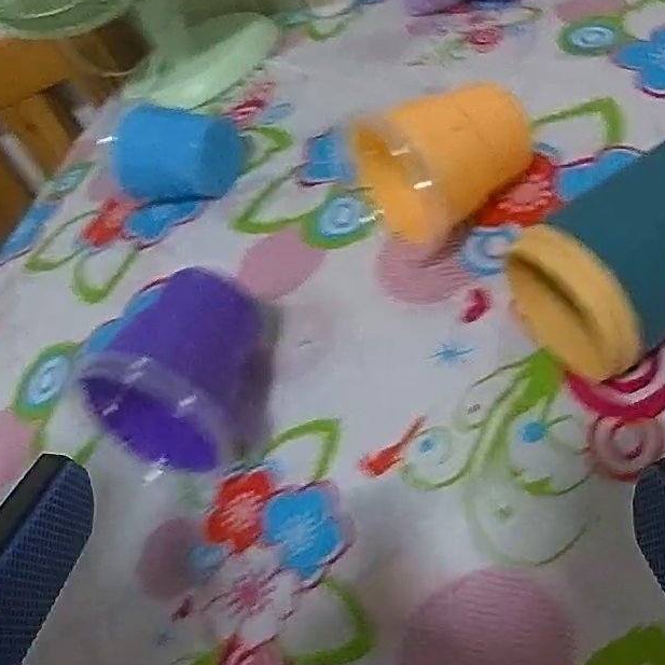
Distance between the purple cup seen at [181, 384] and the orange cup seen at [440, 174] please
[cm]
14.0
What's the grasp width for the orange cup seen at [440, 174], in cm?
6.3
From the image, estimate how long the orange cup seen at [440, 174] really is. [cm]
9.2
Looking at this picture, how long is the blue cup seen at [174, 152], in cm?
9.2
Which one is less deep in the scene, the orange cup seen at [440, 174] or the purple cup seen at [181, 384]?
purple cup
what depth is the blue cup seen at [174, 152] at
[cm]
41.1
